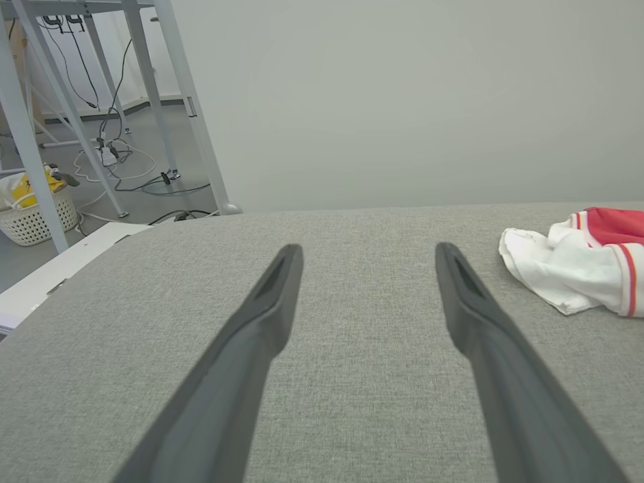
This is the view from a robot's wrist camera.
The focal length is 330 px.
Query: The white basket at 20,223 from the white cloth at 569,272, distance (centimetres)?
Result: 147.1 cm
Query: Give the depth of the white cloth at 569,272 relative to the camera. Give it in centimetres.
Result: Close to 24.0 cm.
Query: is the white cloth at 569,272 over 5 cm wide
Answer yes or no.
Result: Yes.
